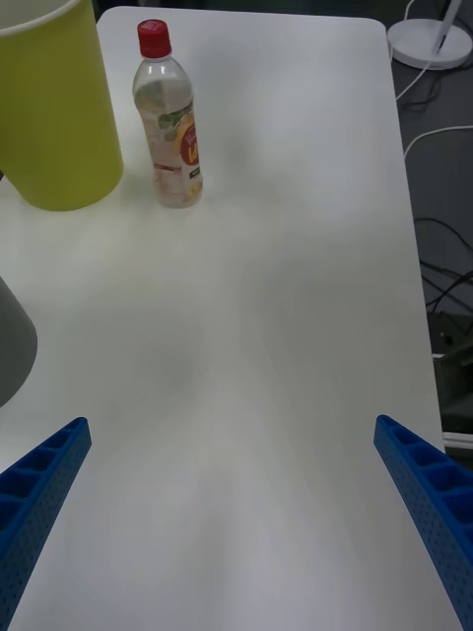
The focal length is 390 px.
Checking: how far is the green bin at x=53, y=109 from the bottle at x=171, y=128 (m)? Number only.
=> 0.13
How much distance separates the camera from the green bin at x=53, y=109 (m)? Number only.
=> 0.42
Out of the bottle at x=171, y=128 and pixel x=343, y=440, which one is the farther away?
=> bottle at x=171, y=128
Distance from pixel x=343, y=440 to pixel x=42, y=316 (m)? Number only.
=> 0.36
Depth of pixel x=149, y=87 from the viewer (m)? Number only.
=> 0.40
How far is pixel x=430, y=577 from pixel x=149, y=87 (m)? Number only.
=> 0.53
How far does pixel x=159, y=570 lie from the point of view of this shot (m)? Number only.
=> 0.33
